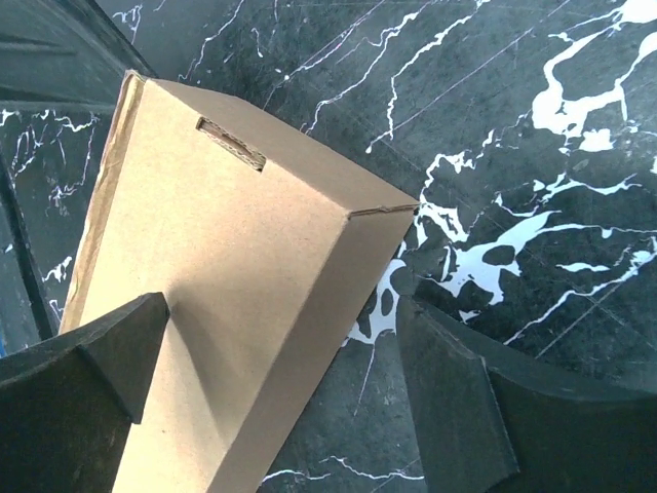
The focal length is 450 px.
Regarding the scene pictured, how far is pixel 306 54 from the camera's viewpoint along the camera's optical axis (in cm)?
17.3

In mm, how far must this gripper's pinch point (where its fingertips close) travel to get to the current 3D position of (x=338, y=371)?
49

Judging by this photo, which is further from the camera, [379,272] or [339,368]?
[339,368]

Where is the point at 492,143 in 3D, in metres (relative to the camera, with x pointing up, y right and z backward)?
(0.032, 0.051, -0.143)

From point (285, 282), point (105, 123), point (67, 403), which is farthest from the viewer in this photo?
point (105, 123)

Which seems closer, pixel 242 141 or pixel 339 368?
pixel 242 141

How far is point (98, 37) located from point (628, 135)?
0.178m

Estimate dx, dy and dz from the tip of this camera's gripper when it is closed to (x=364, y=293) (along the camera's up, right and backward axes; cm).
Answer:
(0.3, 3.0, -1.1)

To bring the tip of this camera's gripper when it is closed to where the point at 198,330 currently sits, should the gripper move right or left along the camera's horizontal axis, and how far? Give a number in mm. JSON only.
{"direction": "left", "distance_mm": 25}

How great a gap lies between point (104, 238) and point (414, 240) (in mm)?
117

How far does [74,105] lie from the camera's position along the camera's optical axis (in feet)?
0.570

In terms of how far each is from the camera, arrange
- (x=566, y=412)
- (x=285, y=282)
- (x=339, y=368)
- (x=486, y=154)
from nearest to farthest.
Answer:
(x=566, y=412), (x=285, y=282), (x=486, y=154), (x=339, y=368)

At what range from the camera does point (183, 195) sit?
14.2 centimetres

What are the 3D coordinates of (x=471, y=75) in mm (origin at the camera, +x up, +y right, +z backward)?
(54, 45, -144)

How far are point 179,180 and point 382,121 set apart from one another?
74 mm

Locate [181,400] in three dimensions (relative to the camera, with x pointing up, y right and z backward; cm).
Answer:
(-5.3, -5.1, -15.1)

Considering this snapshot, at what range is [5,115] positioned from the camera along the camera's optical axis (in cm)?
30.4

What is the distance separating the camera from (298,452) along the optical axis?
19.5 cm

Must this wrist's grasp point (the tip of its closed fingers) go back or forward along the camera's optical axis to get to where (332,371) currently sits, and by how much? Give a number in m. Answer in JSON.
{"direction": "forward", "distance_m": 0.033}

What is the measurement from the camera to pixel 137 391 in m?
0.121

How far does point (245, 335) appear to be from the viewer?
0.433 feet

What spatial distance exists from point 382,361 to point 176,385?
7.6cm

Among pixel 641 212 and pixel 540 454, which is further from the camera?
pixel 641 212

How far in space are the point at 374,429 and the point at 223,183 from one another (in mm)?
111

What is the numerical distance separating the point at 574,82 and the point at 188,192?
0.119m

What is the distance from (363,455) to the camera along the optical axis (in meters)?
0.177

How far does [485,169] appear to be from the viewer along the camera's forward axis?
0.474ft
